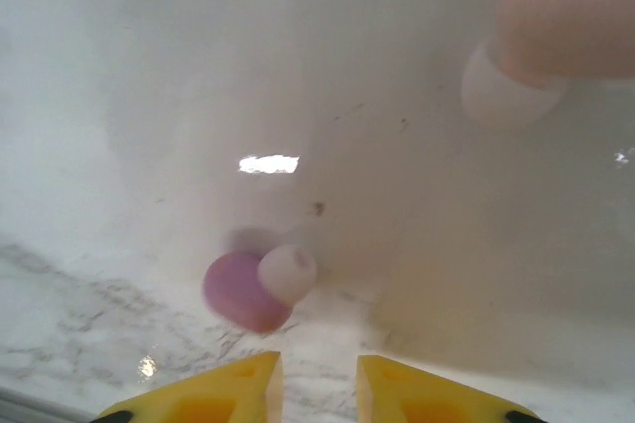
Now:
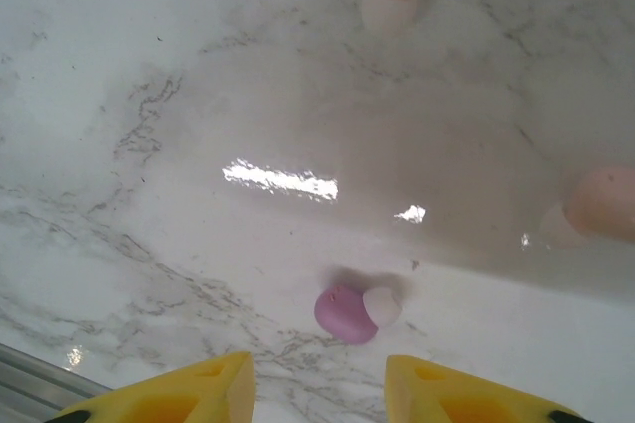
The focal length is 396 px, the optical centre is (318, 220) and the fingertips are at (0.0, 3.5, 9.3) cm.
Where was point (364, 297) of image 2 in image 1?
[265, 262]
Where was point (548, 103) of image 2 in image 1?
out of view
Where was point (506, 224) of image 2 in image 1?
[417, 112]
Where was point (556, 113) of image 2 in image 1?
out of view
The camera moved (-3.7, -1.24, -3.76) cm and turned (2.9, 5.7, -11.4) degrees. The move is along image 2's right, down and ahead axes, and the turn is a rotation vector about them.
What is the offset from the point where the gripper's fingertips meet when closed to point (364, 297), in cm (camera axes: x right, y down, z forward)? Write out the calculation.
Match in image 1: (265, 262)
Lens distortion: small
With the camera's turn undone = (265, 262) rotated by (-2.9, -5.7, 11.4) degrees = (214, 268)
Parallax in x = 214 - 364 = -150 px
Pixels from centre = 214 - 318 = -104 px
Depth = (focal length · move right - pixels from centre · move ahead) / parallax = (396 · (-3.7) - (-104) · (-3.76)) / (-150) = (-1465.2 - 391.04) / (-150) = -1856.24 / (-150) = 12.4 cm
Right of the camera = (x - centre x) · depth / focal length = (364 - 318) · 12.4 / 396 = 1.4 cm
Down from the camera = (y - centre y) · depth / focal length = (297 - 220) · 12.4 / 396 = 2.4 cm
From the fingertips = (right, down, depth) - fingertips = (1.4, 2.4, 12.4) - (0.0, 3.5, 9.3) = (1.4, -1.1, 3.1) cm
Between the fingers? no
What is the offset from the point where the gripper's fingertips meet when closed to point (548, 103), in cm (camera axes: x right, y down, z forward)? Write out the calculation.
Match in image 1: out of view, so can't triangulate
Depth by eye ≈ 8.8 cm
Right of the camera = (x - centre x) · depth / focal length = (548 - 318) · 8.8 / 396 = 5.1 cm
Down from the camera = (y - centre y) · depth / focal length = (103 - 220) · 8.8 / 396 = -2.6 cm
From the fingertips = (right, down, depth) - fingertips = (5.1, -2.6, 8.8) - (0.0, 3.5, 9.3) = (5.1, -6.1, -0.5) cm
Between the fingers? no
